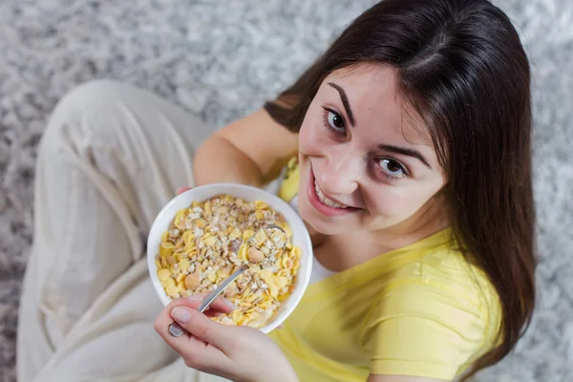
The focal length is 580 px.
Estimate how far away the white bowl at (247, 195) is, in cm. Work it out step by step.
Edges: (146, 258), (313, 258)
Physical size ≈ 19.4 cm
Apparent size = 313 - 146 = 167 px
Depth = focal length * physical size / apparent size = 580 * 19.4 / 167 = 67.4 cm
